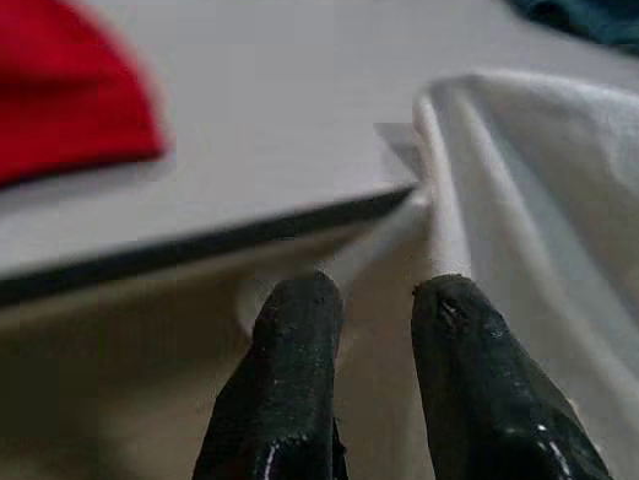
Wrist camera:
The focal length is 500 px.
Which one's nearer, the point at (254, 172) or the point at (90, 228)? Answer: The point at (90, 228) is nearer the lens.
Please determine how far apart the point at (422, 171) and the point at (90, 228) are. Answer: Roughly 15.3 cm in a straight line.
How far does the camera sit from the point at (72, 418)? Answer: 87.1 cm, roughly.
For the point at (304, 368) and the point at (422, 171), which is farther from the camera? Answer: I think the point at (422, 171).
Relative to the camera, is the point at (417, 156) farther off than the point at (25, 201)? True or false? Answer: True
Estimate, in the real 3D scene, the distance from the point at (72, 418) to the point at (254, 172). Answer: Just about 85.5 cm.
